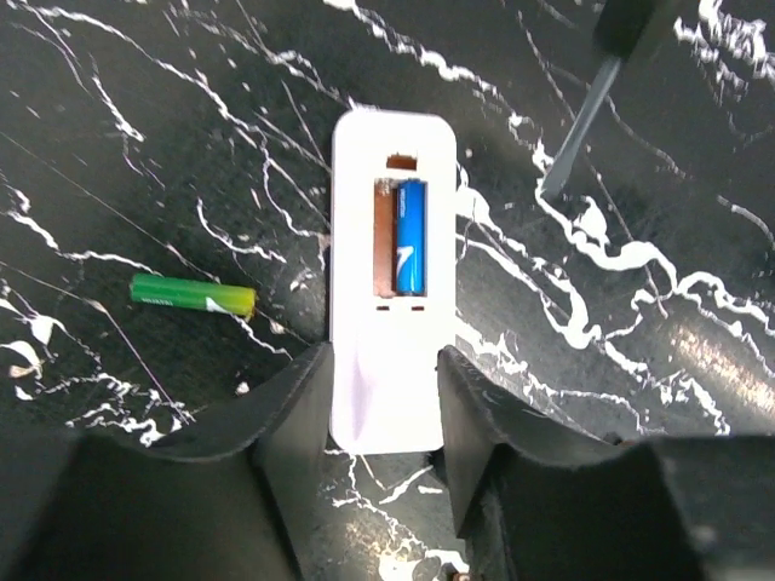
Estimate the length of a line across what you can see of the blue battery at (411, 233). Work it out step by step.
True size: about 4.4 cm
Edge pixels: (411, 182), (411, 295)
Size in the image = 295 - 182 = 113 px
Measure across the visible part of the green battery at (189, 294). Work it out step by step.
True size: about 4.5 cm
Edge pixels: (129, 285), (255, 304)
Size in the image = sqrt((255 - 129)^2 + (304 - 285)^2) = 127 px
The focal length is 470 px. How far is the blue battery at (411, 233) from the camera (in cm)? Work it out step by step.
Distance = focal length * true size / size in the image = 470 * 4.4 / 113 = 18.3 cm
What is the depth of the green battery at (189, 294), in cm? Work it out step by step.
Distance = focal length * true size / size in the image = 470 * 4.5 / 127 = 16.7 cm
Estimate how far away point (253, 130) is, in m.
0.187
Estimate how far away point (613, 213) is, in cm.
22.4
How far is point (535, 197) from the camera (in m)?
0.215
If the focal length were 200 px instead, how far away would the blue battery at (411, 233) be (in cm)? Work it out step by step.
Distance = focal length * true size / size in the image = 200 * 4.4 / 113 = 7.8 cm
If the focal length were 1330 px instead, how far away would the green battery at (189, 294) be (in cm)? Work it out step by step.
Distance = focal length * true size / size in the image = 1330 * 4.5 / 127 = 47.1 cm
